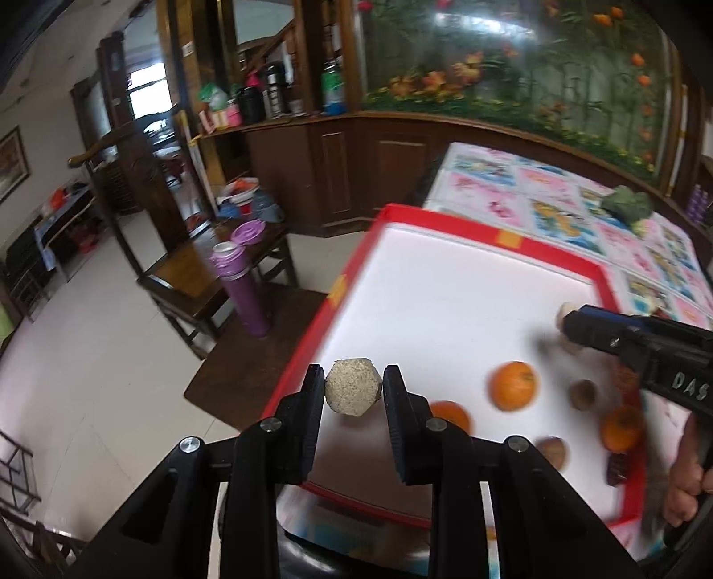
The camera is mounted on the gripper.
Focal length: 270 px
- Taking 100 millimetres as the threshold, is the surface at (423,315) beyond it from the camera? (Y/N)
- Y.
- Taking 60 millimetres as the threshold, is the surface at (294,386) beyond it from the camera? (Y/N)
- Y.
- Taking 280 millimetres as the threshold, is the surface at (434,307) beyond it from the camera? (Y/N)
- N.
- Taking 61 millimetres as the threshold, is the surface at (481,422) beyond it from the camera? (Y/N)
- Y.
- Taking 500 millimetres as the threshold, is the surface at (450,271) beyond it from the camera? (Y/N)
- N.
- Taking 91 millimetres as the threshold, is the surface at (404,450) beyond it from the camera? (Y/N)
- N.
